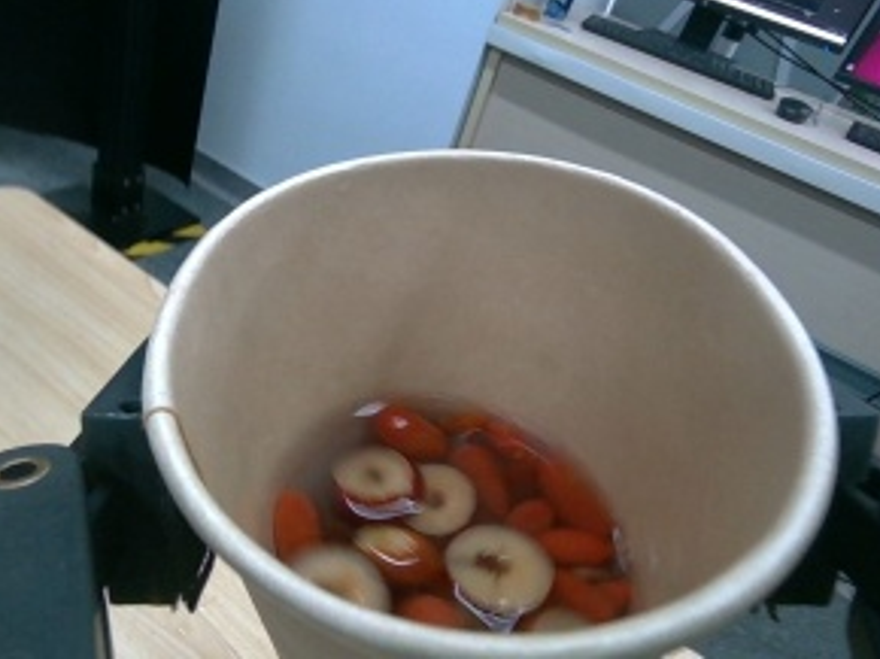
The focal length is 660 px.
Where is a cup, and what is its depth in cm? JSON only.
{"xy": [599, 311], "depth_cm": 11.1}
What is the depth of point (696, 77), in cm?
134.8
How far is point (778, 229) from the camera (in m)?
1.196
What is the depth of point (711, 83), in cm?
132.8
